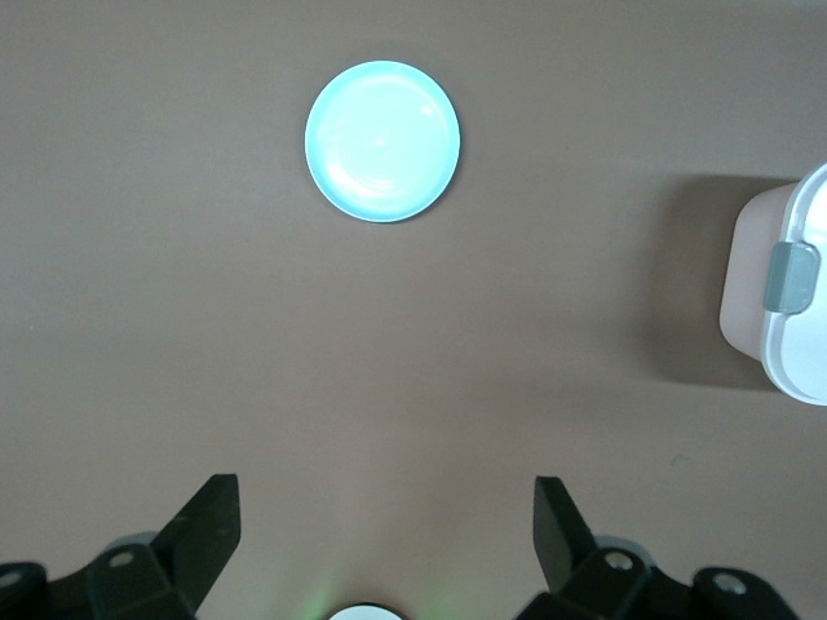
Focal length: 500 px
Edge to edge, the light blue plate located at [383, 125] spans 7.2 in.
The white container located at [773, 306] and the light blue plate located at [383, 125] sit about 17.9 in from each other.
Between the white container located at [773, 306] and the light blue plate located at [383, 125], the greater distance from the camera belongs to the light blue plate.
